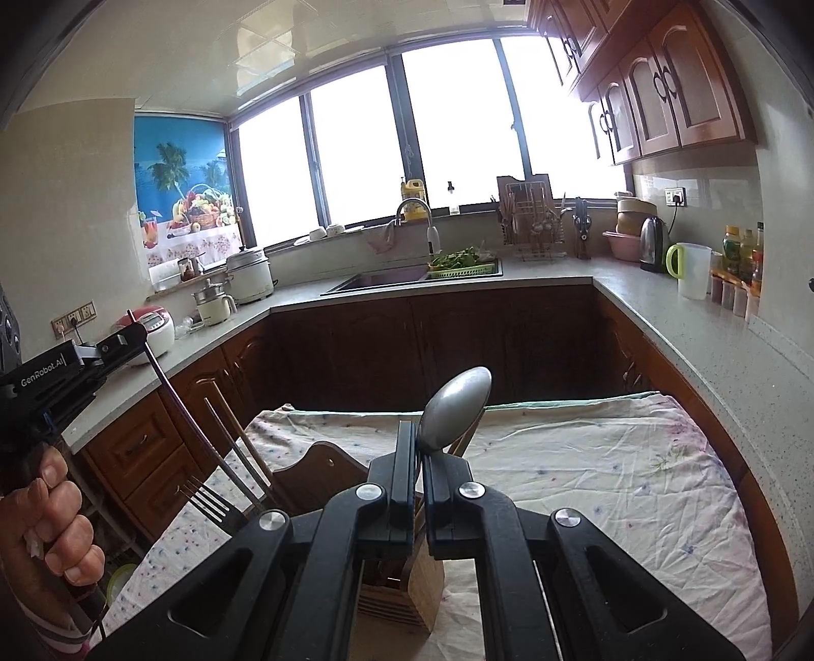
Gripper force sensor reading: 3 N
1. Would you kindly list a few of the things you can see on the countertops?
Kettle, pitcher, bottles, rice cooker, knife holder
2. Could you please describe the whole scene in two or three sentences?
This is a kitchen with wooden cabinets, light countertops along the walls and a row of bright windows above the sink. In the foreground, a black gripper is over a table covered with a floral cloth, where a wooden holder contains some utensils. A hand at the left holds another black device.
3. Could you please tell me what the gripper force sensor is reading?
3 N
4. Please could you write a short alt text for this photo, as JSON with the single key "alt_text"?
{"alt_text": "A black gripper above a cloth-covered table in a kitchen with wooden cabinets and large windows"}
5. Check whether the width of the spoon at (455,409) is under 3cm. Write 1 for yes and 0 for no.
1
